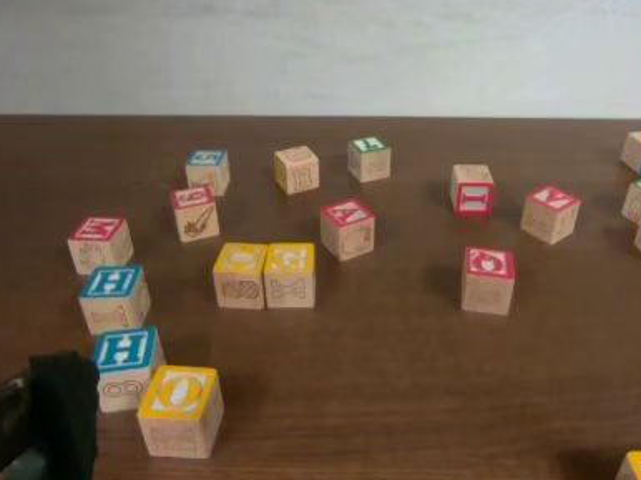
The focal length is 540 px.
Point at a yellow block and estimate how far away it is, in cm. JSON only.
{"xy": [181, 384], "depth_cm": 25.8}
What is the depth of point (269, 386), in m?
0.295
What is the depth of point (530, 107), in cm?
63.0
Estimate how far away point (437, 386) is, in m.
0.296
